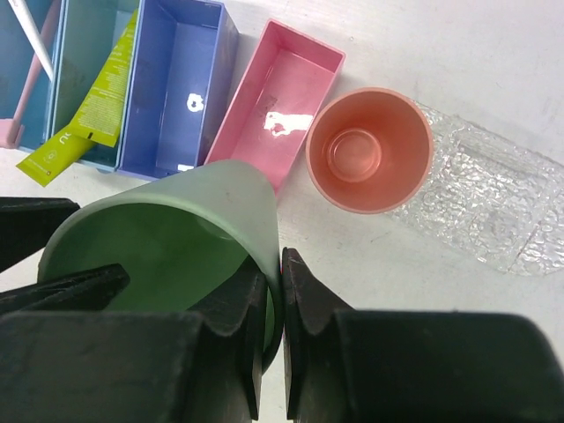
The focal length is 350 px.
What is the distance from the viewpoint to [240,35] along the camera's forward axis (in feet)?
1.21

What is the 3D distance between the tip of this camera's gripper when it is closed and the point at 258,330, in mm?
64

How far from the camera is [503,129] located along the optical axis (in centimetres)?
34.7

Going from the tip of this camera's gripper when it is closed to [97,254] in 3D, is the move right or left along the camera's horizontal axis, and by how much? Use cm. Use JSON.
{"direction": "left", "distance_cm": 7.3}

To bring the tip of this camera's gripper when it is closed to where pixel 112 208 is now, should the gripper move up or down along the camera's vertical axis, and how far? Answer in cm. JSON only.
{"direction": "up", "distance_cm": 2.0}

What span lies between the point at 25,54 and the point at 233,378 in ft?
1.48

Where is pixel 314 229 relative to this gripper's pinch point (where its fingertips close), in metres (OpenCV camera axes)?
(0.041, 0.003, 0.238)

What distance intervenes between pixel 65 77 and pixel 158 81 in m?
0.09

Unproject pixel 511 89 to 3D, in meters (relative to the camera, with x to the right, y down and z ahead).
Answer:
(0.230, -0.120, 0.341)

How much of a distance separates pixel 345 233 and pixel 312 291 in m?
0.30

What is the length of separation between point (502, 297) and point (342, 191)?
0.737ft

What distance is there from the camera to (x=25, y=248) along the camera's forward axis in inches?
5.40

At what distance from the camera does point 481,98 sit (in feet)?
1.13

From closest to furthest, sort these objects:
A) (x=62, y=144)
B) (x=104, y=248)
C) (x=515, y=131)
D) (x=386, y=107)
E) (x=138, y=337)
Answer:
(x=138, y=337)
(x=104, y=248)
(x=386, y=107)
(x=62, y=144)
(x=515, y=131)

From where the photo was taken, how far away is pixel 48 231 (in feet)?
0.46

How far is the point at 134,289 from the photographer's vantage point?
0.16 meters

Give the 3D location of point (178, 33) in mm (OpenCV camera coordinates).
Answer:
(-110, -191, 373)

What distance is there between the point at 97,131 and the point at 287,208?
204mm

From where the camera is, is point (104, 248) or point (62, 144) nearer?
point (104, 248)

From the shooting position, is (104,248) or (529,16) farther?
(529,16)

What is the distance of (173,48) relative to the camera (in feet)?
1.23

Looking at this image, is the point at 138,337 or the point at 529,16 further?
the point at 529,16

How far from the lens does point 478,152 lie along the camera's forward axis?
13.85 inches

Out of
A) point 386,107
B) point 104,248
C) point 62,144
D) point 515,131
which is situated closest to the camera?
point 104,248

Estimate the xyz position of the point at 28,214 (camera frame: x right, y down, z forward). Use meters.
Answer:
(-0.095, 0.002, 0.129)

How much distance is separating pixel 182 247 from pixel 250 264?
93 millimetres

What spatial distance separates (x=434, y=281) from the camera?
377 millimetres
